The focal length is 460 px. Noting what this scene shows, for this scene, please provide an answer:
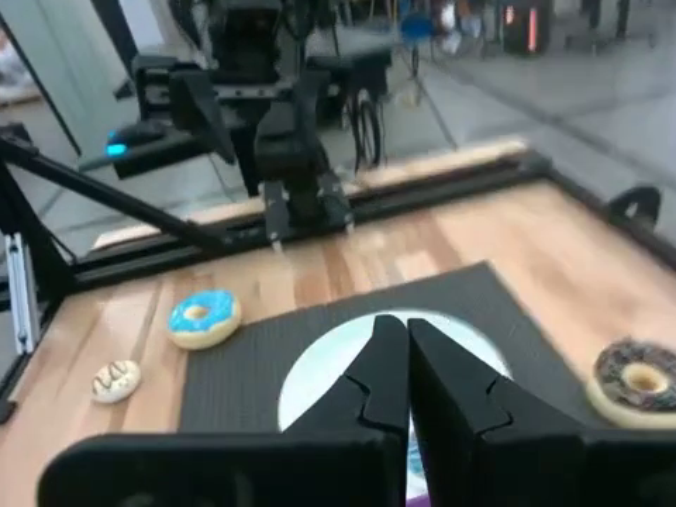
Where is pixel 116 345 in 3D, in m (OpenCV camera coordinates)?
(-0.258, 0.108, 0.546)

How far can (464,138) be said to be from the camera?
2.931 meters

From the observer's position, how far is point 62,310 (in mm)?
630

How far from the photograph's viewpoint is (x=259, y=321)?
0.532 meters

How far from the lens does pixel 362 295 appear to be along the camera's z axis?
536 mm

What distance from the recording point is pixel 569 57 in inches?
156.10

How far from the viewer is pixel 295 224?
0.664 metres

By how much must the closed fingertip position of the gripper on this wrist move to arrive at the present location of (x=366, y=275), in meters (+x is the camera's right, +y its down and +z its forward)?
(0.020, 0.008, 0.458)

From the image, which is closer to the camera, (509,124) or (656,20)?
(509,124)

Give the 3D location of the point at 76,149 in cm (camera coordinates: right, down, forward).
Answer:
(-198.9, -79.0, 359.7)

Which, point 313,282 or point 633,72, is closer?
point 313,282

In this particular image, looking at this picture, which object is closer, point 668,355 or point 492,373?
point 492,373

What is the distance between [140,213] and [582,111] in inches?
125.83

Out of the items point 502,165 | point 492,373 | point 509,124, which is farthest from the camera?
point 509,124

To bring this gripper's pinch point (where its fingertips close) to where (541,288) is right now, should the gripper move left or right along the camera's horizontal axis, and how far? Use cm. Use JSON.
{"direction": "right", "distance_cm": 20.5}

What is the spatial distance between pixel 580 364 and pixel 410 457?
0.182 m

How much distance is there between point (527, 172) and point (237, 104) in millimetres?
462

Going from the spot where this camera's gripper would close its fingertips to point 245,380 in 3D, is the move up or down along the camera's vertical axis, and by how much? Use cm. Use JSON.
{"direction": "down", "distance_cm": 10.7}

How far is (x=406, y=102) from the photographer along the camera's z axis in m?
3.721

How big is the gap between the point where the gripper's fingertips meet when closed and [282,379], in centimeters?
36.4

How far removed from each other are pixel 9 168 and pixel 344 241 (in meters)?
0.420

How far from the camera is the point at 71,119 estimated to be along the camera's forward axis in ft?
12.031

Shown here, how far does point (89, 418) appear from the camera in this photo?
1.499 ft

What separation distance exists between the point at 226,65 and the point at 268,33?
45mm

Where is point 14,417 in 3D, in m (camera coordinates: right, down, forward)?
(-0.327, 0.167, 0.479)

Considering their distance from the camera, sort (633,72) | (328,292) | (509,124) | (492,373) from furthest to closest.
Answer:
(633,72)
(509,124)
(328,292)
(492,373)

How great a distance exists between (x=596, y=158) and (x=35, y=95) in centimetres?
408.6
